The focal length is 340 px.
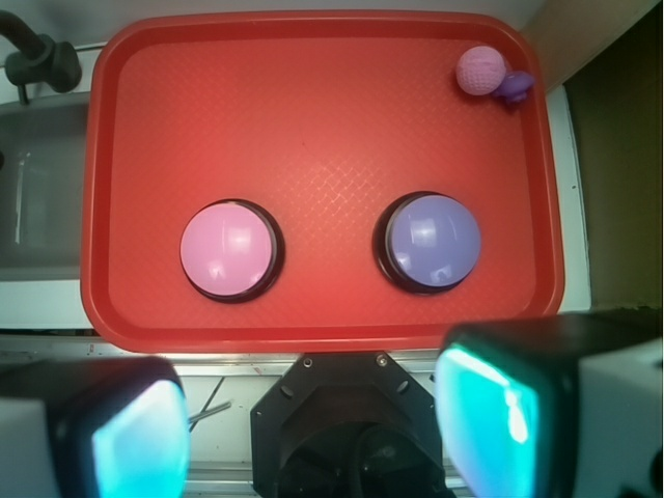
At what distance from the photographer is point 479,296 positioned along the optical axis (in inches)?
11.83

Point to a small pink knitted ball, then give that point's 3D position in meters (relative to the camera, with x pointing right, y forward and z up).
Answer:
[481,68], at (0.145, 0.287, 0.162)

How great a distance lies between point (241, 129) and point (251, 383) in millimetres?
227

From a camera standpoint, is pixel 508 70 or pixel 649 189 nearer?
pixel 649 189

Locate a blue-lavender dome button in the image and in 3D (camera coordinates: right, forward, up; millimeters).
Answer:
(433,241), at (93, 268, 10)

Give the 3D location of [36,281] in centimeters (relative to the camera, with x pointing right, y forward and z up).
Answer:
(-25.8, 29.9, -2.6)

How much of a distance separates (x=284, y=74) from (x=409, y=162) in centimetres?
14.3

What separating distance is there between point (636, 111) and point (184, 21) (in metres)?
0.412

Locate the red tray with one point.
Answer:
(311, 113)

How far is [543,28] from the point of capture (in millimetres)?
298

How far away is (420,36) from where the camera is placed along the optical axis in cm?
32.4

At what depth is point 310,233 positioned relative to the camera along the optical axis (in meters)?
0.303

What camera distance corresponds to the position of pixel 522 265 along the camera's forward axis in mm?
304

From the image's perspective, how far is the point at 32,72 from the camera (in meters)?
0.284

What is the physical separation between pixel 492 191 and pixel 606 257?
0.123 m

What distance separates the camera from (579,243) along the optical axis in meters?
0.316

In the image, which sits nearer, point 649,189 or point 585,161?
point 649,189

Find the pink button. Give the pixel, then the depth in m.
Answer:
(228, 250), 0.263 m

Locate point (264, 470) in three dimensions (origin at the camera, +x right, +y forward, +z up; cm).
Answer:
(-3.9, 25.5, -16.6)

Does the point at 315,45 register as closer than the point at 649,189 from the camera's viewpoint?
No

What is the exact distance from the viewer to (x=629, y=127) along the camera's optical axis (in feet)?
0.865
